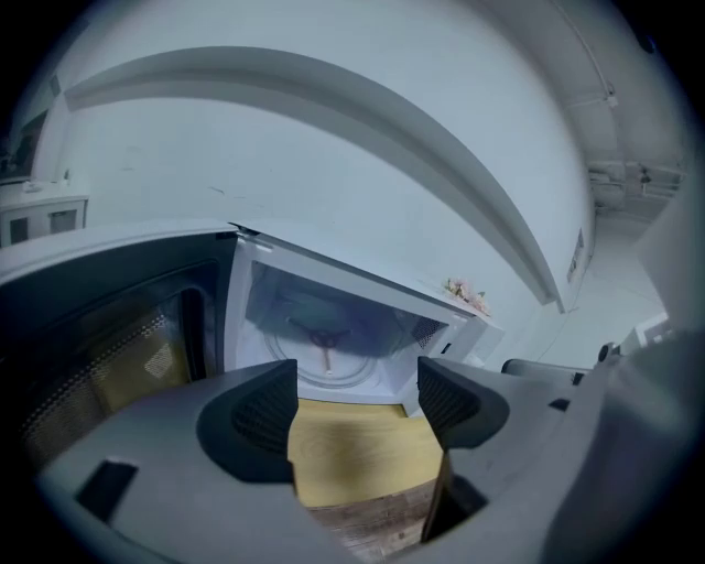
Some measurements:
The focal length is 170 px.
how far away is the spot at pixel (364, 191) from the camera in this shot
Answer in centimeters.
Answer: 55.7 centimeters or so.
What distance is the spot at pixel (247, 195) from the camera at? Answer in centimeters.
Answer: Depth: 47.8 centimeters.
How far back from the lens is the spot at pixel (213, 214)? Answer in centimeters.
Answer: The spot at pixel (213, 214) sits about 46.5 centimeters away.
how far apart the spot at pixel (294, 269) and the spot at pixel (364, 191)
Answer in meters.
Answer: Around 0.516 meters, point to point.
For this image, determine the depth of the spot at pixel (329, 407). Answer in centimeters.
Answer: It's roughly 24.6 centimeters from the lens.
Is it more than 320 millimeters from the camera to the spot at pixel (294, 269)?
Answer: No.
